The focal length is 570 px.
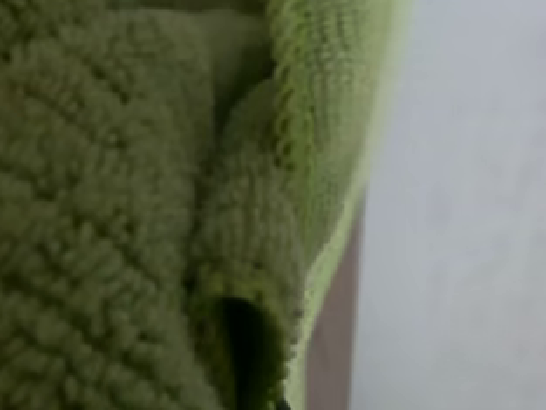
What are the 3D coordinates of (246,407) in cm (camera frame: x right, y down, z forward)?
(-0.4, 2.6, 7.5)

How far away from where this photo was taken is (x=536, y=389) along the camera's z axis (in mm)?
475

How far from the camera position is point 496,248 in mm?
396

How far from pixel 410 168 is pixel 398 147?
0.057ft

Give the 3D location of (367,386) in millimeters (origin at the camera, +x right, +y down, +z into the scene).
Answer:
(87, 172, 560)

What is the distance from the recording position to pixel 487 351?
467 millimetres

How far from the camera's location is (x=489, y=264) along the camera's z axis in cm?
40.7

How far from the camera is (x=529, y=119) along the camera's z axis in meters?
0.328

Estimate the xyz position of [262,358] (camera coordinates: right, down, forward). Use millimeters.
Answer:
(-1, 18, 67)

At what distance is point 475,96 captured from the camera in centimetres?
33.0

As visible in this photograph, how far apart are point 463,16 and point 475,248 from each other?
165 millimetres

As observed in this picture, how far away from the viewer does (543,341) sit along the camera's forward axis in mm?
438

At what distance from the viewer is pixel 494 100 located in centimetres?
32.8

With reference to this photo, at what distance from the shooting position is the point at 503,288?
0.417 m
